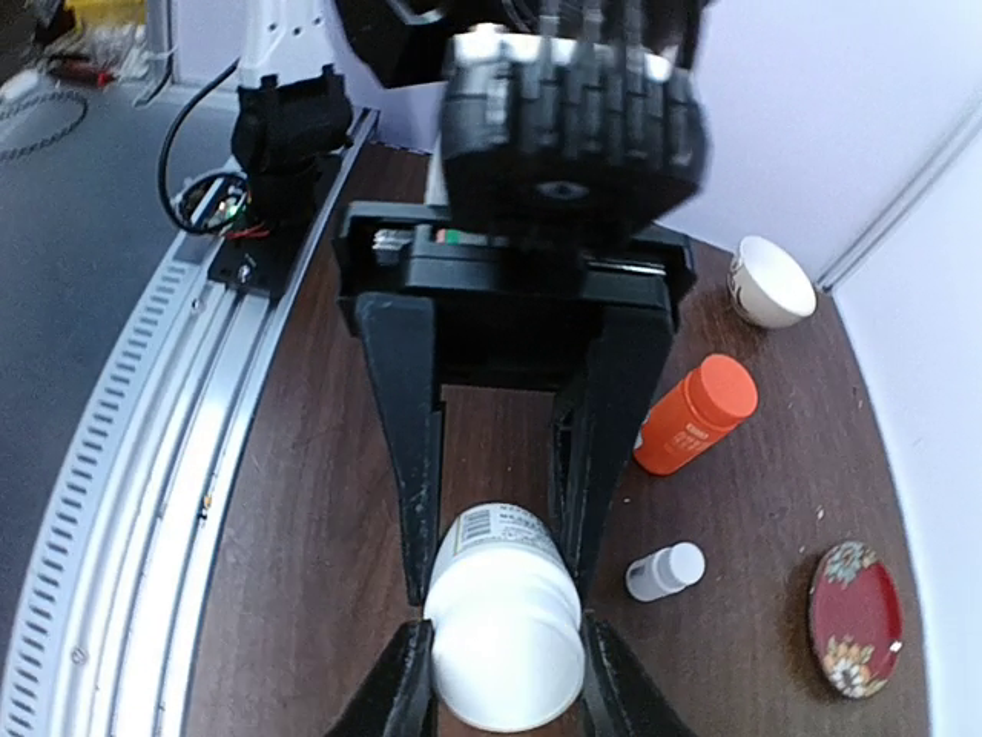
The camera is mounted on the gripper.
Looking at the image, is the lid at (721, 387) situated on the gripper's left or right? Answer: Right.
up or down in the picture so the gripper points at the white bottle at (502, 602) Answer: Up.
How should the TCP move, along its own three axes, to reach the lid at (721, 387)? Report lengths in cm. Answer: Right by 15.3 centimetres, down by 6.4 centimetres, forward by 24.3 centimetres.
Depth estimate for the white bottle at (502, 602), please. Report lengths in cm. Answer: ~8.3 centimetres.
